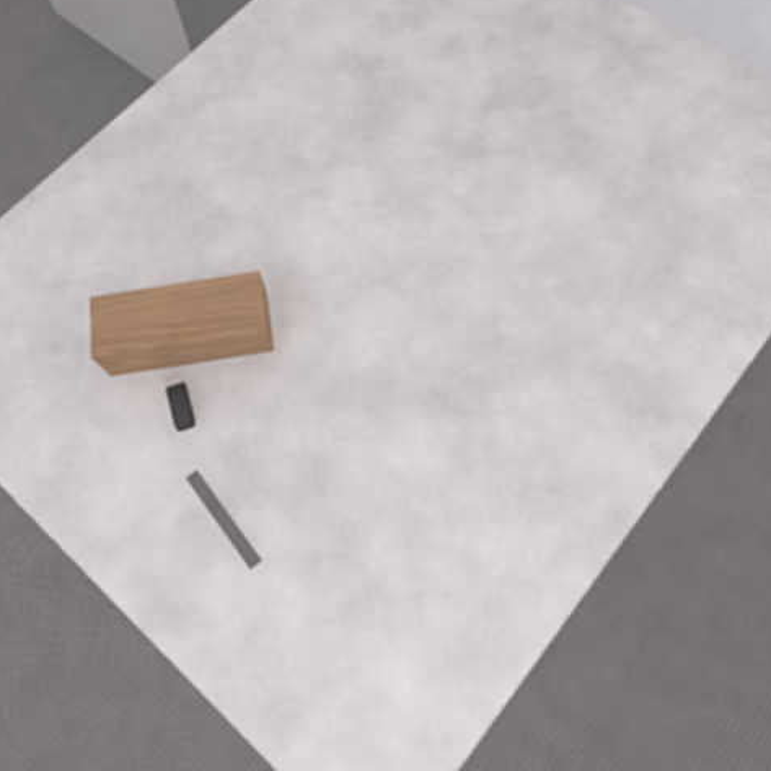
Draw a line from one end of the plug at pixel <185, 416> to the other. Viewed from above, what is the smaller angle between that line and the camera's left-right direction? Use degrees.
71
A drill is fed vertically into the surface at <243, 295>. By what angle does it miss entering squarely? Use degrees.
0
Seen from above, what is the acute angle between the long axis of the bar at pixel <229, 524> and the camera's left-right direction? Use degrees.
50
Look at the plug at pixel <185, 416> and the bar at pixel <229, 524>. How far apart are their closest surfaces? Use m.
0.036
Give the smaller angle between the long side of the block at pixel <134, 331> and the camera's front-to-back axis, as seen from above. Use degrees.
79
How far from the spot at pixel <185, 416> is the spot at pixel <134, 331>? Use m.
0.080
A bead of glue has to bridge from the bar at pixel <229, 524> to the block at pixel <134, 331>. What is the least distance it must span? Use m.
0.094
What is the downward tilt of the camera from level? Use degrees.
70
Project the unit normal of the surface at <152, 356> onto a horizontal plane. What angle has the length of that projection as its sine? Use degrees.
89
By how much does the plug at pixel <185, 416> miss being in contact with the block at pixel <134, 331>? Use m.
0.012
